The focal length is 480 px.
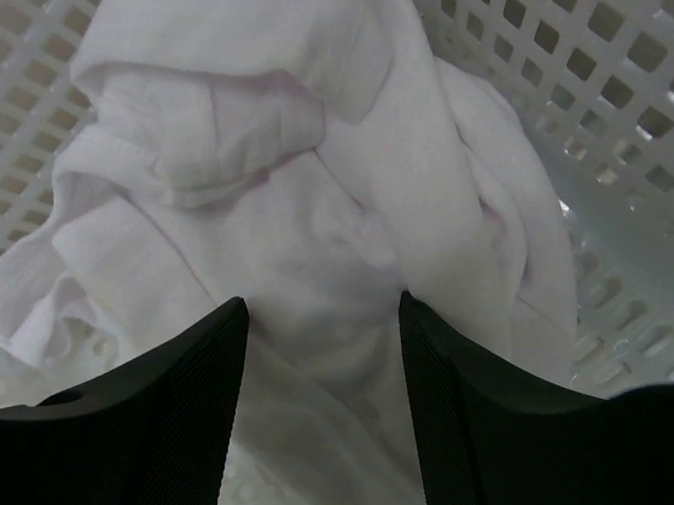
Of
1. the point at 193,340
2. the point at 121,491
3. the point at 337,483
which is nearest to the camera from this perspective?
the point at 121,491

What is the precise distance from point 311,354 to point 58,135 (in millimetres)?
110

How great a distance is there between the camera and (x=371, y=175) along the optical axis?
0.129 meters

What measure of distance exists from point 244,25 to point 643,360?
14.9cm

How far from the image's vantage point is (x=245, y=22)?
125mm

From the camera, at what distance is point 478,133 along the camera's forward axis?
124 mm

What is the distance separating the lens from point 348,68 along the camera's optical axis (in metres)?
0.126

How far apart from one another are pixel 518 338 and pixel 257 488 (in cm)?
10.8

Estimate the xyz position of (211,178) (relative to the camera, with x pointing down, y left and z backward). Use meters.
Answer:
(-0.021, 0.035, -0.135)

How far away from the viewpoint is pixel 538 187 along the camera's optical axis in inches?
4.89

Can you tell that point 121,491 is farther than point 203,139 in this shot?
No

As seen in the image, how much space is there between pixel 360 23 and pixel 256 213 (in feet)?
0.195

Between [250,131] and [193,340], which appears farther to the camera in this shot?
[250,131]

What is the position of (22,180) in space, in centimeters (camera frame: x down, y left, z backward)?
(-2.4, 10.5, -15.7)

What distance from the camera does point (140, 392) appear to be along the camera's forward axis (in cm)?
7.7

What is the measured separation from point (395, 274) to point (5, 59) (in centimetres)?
12.2

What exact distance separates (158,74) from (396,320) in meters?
0.099

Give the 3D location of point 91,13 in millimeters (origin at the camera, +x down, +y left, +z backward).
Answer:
(-67, 69, -130)

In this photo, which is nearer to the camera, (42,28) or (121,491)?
(121,491)

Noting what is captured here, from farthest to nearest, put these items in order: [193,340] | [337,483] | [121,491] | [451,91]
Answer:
[337,483], [451,91], [193,340], [121,491]

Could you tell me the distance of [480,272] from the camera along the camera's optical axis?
4.74 inches

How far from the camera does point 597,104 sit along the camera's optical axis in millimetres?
119

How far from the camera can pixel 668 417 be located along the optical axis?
33 mm
